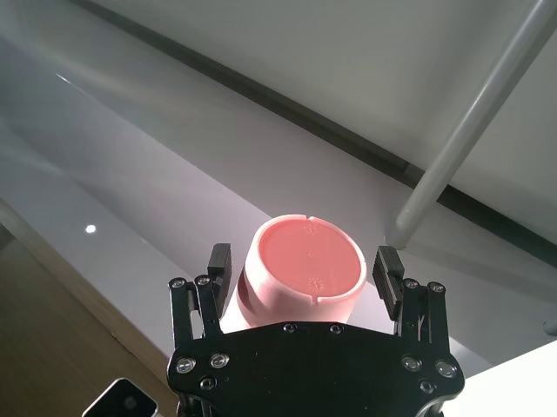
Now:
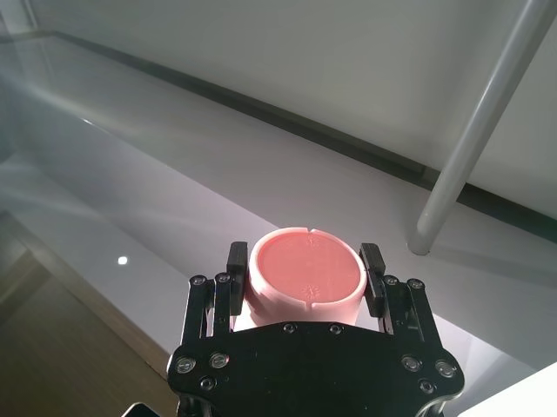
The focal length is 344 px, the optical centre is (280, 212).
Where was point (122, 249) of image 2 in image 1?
[93, 218]
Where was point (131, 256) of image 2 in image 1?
[101, 225]
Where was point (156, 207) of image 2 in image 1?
[133, 177]
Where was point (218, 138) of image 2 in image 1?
[205, 113]
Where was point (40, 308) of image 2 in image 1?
[0, 272]
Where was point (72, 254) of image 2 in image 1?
[38, 219]
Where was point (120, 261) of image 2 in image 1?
[88, 230]
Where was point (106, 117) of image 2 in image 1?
[86, 77]
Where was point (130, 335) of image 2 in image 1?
[97, 306]
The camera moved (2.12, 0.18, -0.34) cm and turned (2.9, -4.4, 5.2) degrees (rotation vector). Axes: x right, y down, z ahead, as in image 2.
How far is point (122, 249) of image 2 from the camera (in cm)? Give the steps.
In image 1: (93, 218)
Lens distortion: small
With the camera's turn undone = (93, 218) rotated by (-2.9, 4.4, -5.2) degrees = (127, 250)
Shift in x = 127 - 122 = 5 px, too small to triangulate
Estimated depth ≈ 143.4 cm
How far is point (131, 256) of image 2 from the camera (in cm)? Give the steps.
In image 1: (101, 225)
Lens distortion: small
With the camera's turn undone = (101, 225) rotated by (-2.9, 4.4, -5.2) degrees = (135, 256)
Shift in x = 135 - 131 = 4 px, too small to triangulate
Estimated depth ≈ 140.4 cm
